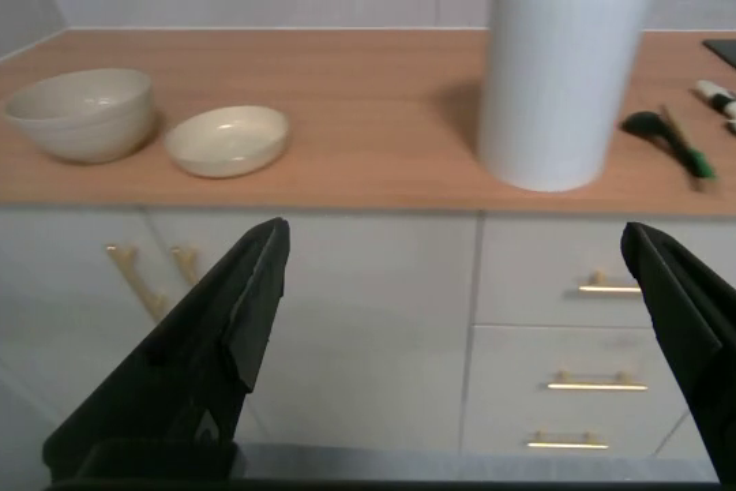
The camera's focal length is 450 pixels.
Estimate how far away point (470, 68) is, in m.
0.708
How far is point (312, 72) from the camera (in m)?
0.695
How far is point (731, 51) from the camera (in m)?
0.740
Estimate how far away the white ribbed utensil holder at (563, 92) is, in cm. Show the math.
Real size: about 12.8 cm
Edges: (485, 85), (623, 98)
Apparent size = sqrt((623 - 485)^2 + (98 - 85)^2) = 139 px
Distance from the camera = focal length * real size / apparent size = 450 * 12.8 / 139 = 41.4 cm
